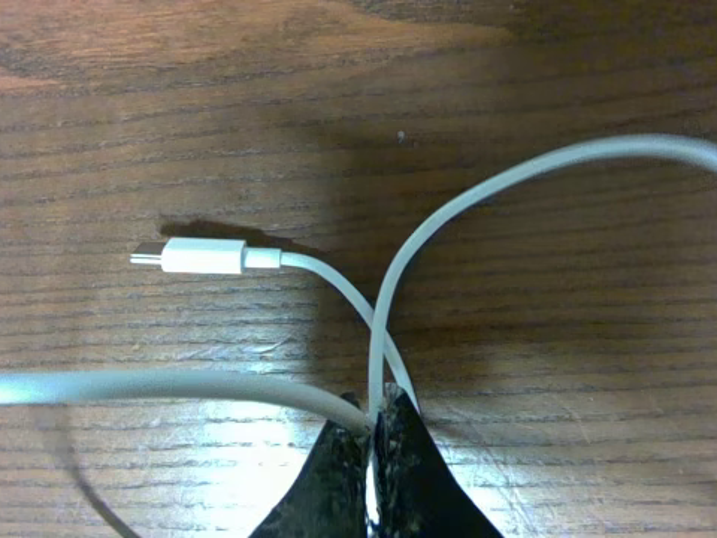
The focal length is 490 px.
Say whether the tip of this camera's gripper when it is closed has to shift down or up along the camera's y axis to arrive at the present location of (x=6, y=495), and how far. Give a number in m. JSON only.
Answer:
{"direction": "down", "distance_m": 0.024}

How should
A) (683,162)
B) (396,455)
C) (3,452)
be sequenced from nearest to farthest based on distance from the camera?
(396,455), (683,162), (3,452)

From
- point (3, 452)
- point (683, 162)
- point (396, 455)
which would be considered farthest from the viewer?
point (3, 452)

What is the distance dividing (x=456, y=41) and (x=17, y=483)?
15.2 centimetres

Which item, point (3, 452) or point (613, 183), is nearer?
point (613, 183)

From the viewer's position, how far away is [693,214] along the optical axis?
0.330ft

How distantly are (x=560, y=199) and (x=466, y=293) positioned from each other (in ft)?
0.093

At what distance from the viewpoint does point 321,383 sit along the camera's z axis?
0.113 metres

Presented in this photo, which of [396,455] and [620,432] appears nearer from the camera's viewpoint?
[396,455]

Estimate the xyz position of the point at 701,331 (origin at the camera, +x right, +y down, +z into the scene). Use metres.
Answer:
(0.073, 0.013, 0.102)

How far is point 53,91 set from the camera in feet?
0.375

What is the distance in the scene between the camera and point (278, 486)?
4.59 inches

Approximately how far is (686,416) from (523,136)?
0.231 ft

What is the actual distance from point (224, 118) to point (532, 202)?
0.071 metres

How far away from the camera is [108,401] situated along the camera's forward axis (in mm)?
117

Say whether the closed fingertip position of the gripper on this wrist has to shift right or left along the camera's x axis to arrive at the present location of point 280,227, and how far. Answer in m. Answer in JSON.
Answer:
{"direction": "left", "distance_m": 0.018}

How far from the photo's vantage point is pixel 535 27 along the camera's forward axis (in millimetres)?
101

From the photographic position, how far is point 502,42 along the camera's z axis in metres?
0.102

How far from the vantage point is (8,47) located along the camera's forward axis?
11.5 centimetres

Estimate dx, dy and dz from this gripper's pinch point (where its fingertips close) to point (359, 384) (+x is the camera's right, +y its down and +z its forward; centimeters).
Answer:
(0.0, -0.8, 1.7)

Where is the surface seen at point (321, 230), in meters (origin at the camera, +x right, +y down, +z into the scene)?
(-0.008, -0.009, 0.110)

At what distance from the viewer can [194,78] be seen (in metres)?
0.110

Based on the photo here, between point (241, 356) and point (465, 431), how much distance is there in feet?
0.179

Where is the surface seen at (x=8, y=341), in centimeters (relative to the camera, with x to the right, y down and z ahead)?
(-8.8, 1.8, 12.2)

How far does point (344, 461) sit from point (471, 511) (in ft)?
0.062

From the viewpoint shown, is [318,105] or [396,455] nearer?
[396,455]

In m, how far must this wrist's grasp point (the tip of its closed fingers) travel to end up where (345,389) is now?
0.019
